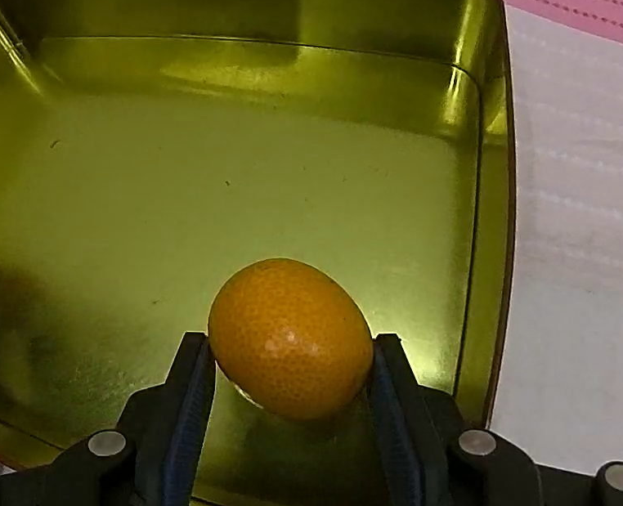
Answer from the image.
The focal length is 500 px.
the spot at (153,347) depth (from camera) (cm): 16
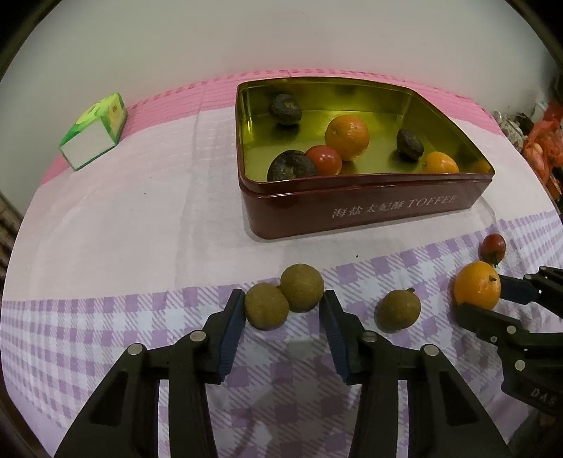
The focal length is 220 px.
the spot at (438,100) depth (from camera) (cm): 32
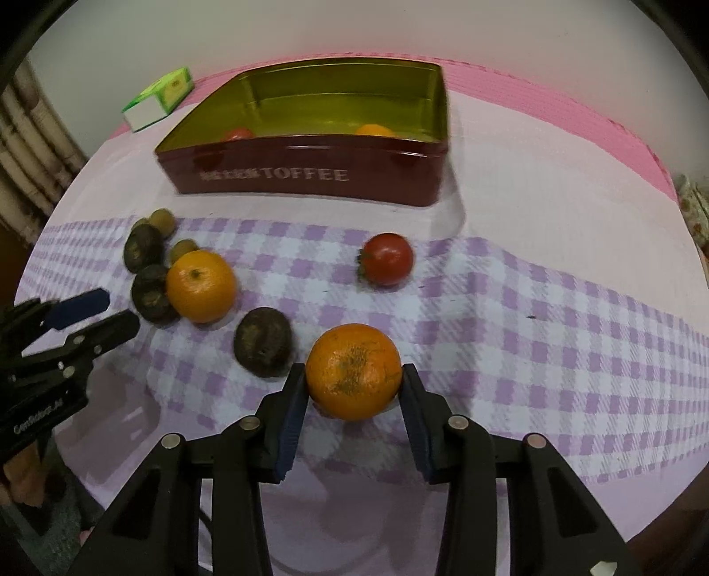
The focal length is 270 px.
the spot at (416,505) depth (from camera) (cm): 10
